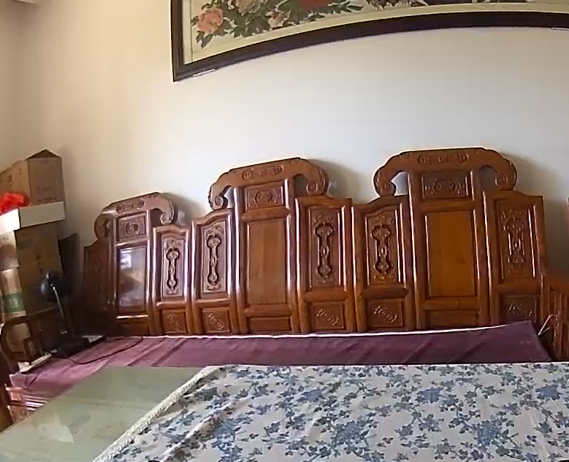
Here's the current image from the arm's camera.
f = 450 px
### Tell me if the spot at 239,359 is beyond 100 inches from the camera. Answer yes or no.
no

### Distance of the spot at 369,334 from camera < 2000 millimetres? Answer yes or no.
yes

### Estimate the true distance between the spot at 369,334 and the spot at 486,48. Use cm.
Roughly 118.4 centimetres.

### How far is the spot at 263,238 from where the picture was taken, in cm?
That's 181.5 centimetres.

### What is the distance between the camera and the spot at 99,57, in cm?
Around 218.1 centimetres.

